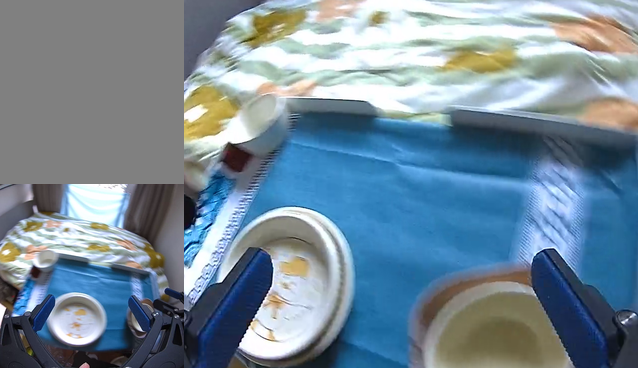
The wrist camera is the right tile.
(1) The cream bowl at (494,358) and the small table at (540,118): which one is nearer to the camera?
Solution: cream bowl
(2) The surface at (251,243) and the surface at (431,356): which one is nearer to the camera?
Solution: surface at (431,356)
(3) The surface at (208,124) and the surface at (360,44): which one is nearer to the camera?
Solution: surface at (208,124)
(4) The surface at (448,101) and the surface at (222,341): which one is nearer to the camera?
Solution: surface at (222,341)
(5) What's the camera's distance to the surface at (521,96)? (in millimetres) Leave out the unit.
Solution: 600
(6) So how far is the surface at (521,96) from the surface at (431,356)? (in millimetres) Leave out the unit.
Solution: 550
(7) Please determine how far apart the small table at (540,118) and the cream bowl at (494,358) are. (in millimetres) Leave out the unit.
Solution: 263
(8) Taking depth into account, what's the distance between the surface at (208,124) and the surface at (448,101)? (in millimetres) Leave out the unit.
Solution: 702
